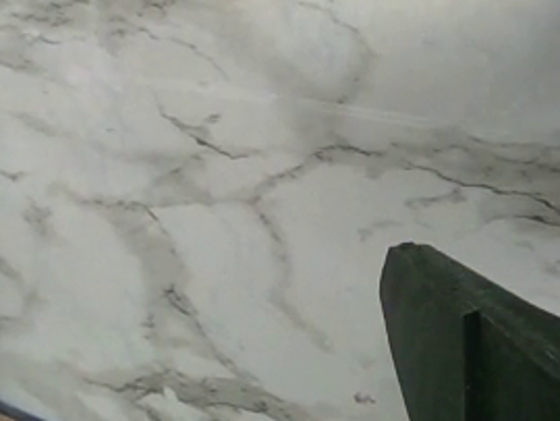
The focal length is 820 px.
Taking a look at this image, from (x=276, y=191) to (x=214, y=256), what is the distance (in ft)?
0.126

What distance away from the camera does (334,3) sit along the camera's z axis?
0.199 meters

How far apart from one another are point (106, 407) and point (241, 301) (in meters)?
0.106

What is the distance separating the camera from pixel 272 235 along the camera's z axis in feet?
0.816

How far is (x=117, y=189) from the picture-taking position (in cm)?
26.7

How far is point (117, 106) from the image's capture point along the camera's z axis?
24.7 centimetres

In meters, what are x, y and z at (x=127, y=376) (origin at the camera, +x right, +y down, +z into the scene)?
(-0.061, 0.065, 0.323)

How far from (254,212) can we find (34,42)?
87 millimetres

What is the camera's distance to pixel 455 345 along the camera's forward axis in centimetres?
11.7

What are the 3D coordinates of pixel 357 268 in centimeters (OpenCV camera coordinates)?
(2.2, 1.6, 24.1)

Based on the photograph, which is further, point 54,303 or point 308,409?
point 54,303

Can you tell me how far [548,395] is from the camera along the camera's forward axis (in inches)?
3.47

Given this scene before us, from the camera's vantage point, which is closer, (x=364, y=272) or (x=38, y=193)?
(x=364, y=272)

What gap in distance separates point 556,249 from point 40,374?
23.1 cm

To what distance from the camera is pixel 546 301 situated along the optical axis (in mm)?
221

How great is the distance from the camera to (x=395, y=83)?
0.204 metres

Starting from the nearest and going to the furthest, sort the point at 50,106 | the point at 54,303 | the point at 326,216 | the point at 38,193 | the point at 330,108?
the point at 330,108 < the point at 326,216 < the point at 50,106 < the point at 38,193 < the point at 54,303

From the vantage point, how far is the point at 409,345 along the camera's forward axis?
0.459 ft

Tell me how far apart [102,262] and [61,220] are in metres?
0.021

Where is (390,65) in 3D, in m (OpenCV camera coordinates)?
(0.027, -0.036, 0.202)

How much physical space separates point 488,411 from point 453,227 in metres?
0.118

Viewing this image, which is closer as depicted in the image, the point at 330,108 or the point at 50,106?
the point at 330,108

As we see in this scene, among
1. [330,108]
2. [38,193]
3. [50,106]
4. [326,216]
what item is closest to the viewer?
[330,108]
